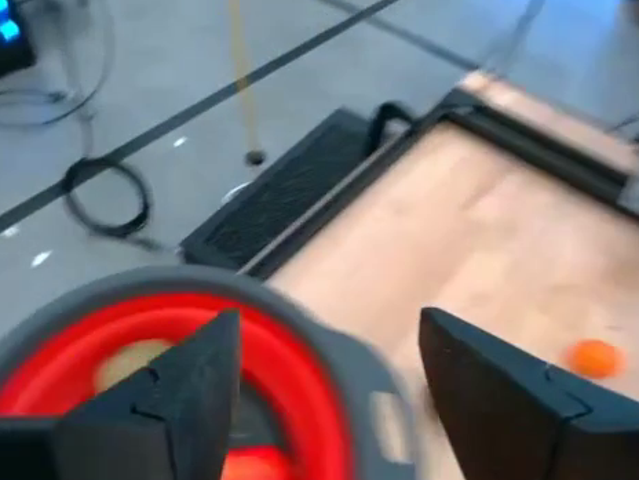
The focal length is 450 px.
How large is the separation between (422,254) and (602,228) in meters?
0.270

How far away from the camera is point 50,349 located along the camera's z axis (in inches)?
9.07

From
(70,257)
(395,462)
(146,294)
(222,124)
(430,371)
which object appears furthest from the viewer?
(222,124)

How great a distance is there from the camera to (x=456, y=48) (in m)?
2.603

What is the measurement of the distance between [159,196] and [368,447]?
5.256 ft

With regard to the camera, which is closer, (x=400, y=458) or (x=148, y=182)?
(x=400, y=458)

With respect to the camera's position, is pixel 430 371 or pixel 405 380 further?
pixel 405 380

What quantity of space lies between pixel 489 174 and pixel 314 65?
1.867 meters

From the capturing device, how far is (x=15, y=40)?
1.957m

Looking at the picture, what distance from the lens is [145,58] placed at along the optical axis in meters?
2.194

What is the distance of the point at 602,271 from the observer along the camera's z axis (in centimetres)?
58.6

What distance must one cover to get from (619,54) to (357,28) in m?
1.552

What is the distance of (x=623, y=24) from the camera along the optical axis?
118.98 inches

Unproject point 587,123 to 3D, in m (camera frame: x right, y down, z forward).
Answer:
(0.439, -0.191, 0.765)

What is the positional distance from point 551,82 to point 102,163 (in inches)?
90.65

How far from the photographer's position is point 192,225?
62.56 inches

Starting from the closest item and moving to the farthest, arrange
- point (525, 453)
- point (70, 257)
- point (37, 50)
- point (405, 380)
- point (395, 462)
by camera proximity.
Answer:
point (525, 453) < point (395, 462) < point (405, 380) < point (70, 257) < point (37, 50)

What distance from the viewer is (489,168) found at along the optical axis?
678mm

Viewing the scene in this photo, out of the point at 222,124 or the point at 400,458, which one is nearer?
the point at 400,458

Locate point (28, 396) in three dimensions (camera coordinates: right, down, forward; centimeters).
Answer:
(-15.5, 8.3, 22.3)

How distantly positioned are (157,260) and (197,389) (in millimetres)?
1511

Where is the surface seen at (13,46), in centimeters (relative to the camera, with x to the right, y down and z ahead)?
(-141.9, -89.7, 195.6)

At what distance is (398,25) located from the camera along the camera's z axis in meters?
2.701
